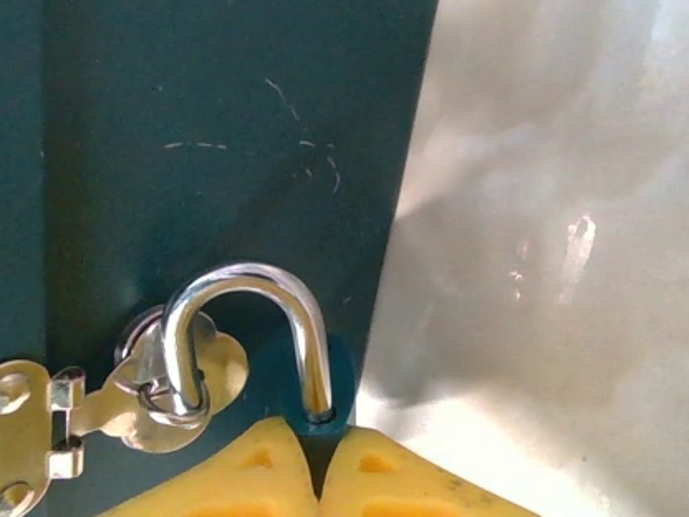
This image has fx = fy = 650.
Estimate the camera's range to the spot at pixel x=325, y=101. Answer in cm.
9.0
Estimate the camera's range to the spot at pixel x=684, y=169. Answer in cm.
7.8
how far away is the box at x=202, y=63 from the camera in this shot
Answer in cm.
7.4
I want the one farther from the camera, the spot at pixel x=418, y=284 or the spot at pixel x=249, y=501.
spot at pixel x=418, y=284
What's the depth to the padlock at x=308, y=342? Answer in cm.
8.8
